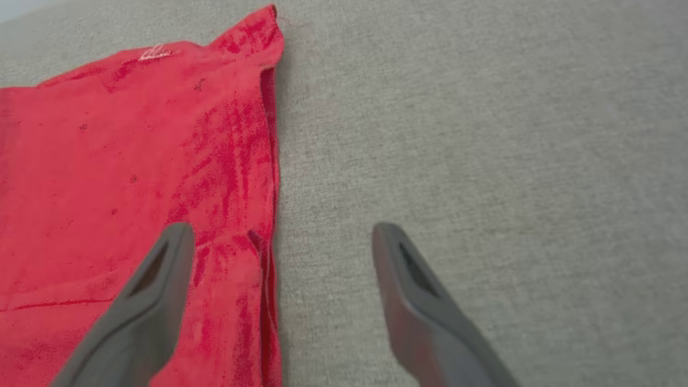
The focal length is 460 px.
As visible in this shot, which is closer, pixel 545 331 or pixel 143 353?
pixel 143 353

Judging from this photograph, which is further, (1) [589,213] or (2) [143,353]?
(1) [589,213]

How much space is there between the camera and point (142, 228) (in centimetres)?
18.8

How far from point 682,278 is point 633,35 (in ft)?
0.411

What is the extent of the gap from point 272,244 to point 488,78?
12.6 cm

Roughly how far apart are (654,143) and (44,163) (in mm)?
284

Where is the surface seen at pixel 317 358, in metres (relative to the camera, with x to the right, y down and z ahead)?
(-0.009, 0.057, 0.154)

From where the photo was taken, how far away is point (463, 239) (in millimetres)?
173

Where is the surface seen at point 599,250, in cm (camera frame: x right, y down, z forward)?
(8.7, 2.0, 16.7)

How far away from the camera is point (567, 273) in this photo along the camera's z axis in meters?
0.163

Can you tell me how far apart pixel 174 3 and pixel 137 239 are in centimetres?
22.0

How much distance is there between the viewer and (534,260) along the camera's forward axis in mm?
167

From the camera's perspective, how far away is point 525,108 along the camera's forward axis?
0.208m

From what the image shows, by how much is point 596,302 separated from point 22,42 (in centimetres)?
42.7

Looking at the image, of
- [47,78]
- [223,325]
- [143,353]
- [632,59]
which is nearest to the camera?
[143,353]

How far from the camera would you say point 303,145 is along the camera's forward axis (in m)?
0.209

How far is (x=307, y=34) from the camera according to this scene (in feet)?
0.866

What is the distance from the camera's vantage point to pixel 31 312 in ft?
0.553

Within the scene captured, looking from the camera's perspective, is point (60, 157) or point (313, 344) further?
point (60, 157)

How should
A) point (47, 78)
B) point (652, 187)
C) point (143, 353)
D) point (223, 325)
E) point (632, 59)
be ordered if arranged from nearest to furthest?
point (143, 353), point (223, 325), point (652, 187), point (632, 59), point (47, 78)

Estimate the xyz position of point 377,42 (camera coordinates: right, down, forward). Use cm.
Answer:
(1.7, -8.1, 24.9)

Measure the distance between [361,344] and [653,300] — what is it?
9.4 cm

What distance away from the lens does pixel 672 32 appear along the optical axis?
228 millimetres
